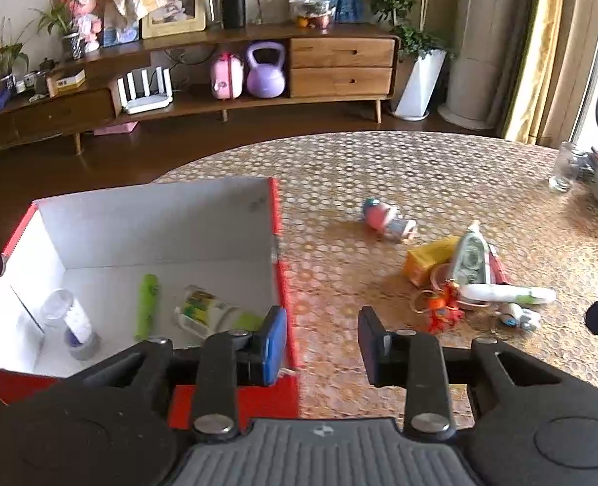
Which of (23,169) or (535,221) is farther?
(23,169)

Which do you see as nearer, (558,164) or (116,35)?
(558,164)

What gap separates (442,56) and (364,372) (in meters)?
1.845

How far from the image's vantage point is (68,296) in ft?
0.963

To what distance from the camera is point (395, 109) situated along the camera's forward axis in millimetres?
1823

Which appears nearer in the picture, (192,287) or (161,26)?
(192,287)

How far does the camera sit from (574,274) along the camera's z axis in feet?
1.294

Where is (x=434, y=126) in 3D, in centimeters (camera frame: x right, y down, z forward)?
(72.1, -62.2, 181.1)

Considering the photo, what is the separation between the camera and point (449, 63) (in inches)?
69.01

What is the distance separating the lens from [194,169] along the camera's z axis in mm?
570

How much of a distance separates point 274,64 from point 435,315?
5.062 ft

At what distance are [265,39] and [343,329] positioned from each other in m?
1.492

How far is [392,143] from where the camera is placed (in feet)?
2.095

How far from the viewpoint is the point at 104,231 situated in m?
0.374

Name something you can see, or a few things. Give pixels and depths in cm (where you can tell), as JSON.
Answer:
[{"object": "small clear bottle", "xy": [72, 325]}, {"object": "table", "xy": [425, 174], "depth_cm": 56.0}, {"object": "red box", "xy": [284, 293], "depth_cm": 25.4}, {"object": "tube", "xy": [208, 310], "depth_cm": 31.4}, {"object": "green stick", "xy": [147, 306], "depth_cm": 35.1}]

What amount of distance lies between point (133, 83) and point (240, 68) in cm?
55.3

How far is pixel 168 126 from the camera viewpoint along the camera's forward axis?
180.3 centimetres

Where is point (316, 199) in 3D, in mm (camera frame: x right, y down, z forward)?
(24, -60, 511)
